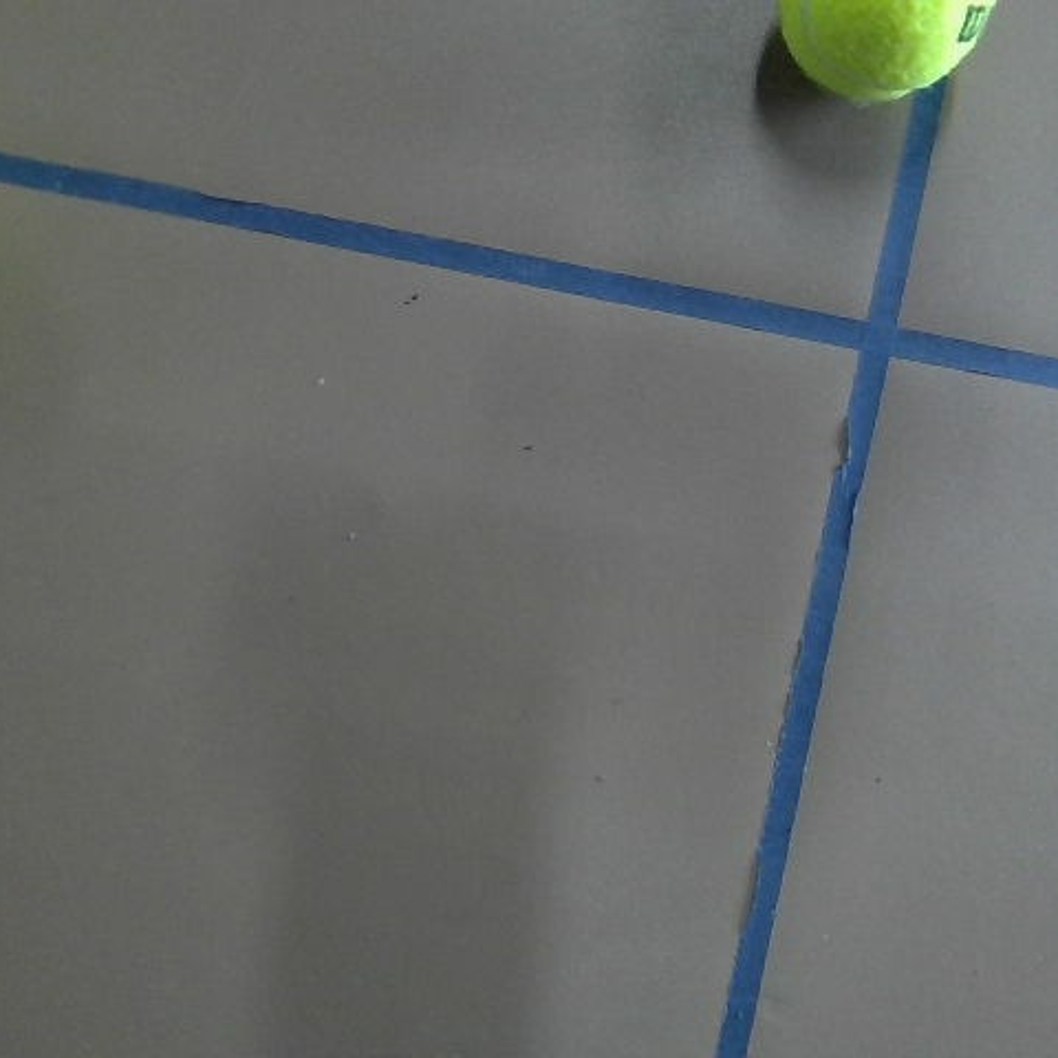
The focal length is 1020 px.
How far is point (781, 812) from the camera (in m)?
0.344
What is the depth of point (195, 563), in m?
0.350
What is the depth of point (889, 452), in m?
0.346
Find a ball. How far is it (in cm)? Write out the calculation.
Location: (867, 49)
Opposite edges: (792, 51), (968, 51)
Size in the image = 968 - 792 = 176 px
Real size ≈ 5.3 cm
Distance = focal length * real size / size in the image = 1020 * 5.3 / 176 = 30.7 cm
